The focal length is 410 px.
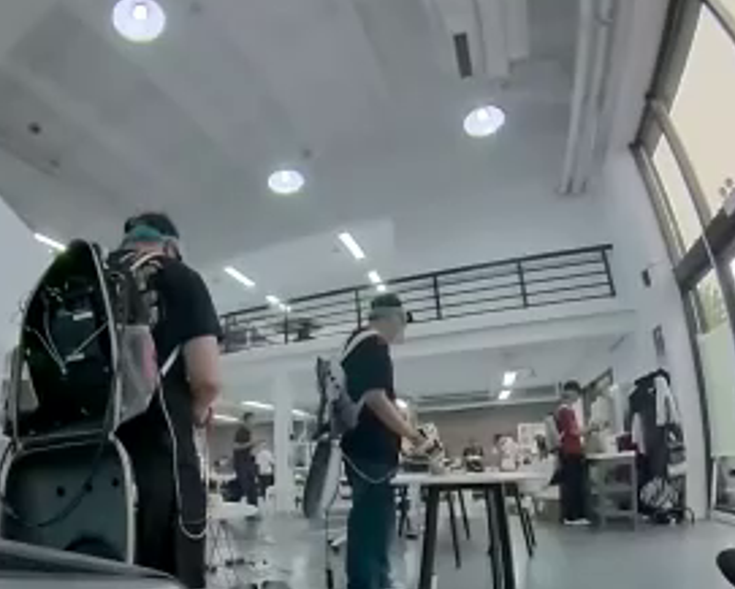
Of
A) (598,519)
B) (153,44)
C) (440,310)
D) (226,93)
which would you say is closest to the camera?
(598,519)

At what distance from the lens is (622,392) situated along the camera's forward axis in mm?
5043

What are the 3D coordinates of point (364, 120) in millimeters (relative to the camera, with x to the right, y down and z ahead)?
(23, -2497, 5990)

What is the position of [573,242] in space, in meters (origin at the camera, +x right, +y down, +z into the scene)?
(3.002, -0.815, 6.077)

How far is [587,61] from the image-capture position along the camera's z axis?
4225mm

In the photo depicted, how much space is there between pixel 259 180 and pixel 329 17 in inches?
116.50

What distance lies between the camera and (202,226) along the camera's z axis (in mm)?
7634

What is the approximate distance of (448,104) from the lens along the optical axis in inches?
220.88

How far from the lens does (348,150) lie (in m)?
6.442

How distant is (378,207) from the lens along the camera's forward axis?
289.86 inches

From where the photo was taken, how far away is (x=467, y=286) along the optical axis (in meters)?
6.301

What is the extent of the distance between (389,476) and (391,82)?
505.1 cm

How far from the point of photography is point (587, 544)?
119.45 inches

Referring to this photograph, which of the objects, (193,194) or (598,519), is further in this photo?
(193,194)

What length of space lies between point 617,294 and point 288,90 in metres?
5.209

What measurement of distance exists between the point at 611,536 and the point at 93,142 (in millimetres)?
8356

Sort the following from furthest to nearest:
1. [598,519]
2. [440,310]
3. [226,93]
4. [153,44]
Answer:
[440,310] → [226,93] → [153,44] → [598,519]

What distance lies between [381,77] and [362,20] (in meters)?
0.854

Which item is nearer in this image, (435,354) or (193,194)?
(435,354)

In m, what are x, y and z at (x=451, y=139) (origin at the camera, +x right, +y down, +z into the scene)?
(1.243, -2.232, 6.112)

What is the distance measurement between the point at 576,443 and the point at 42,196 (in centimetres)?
915.9

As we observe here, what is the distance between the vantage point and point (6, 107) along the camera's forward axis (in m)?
4.555

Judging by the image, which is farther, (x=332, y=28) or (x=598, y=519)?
(x=332, y=28)
